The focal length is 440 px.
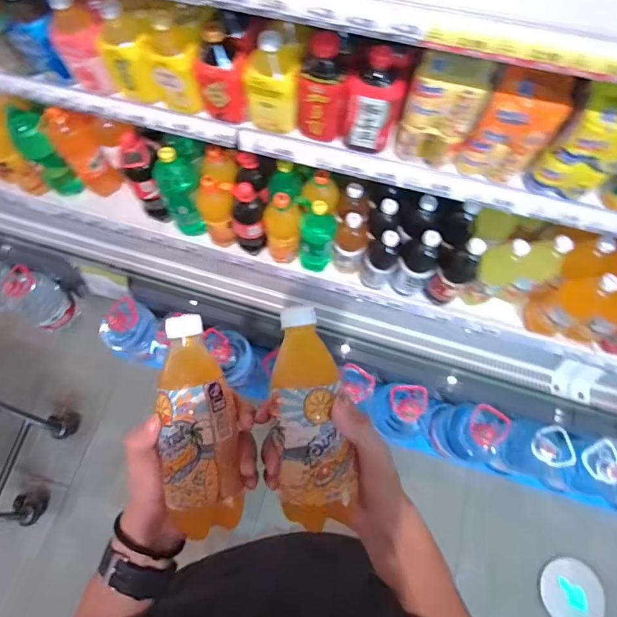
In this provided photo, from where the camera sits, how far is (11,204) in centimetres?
137.4

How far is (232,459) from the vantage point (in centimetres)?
37.5

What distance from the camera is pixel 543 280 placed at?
109.2 cm

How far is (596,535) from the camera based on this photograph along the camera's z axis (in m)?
1.543

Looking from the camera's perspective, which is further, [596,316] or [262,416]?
[596,316]

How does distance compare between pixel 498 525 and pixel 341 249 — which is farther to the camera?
pixel 498 525

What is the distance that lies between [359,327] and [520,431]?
59.5 cm

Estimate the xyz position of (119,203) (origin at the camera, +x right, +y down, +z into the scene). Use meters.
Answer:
(-0.579, -0.322, 1.281)

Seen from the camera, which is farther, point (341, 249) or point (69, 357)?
point (69, 357)

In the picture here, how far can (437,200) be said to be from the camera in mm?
1006

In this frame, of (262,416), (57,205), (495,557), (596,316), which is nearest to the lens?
(262,416)

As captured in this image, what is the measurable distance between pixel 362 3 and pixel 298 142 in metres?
0.339

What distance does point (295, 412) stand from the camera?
0.353 m

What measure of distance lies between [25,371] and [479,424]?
4.844 ft

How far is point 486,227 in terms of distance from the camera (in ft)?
3.534

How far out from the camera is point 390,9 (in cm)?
54.6

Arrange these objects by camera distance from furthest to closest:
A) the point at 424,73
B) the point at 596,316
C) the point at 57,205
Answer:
1. the point at 57,205
2. the point at 596,316
3. the point at 424,73

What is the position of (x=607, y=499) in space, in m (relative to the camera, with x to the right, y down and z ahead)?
(0.818, 0.519, 1.320)

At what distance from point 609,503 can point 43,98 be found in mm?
1812

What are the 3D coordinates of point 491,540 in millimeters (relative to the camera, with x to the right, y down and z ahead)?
(552, 701, 1453)

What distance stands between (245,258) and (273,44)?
0.634 m

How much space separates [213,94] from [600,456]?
1.264 meters

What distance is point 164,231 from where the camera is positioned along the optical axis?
1.245 metres
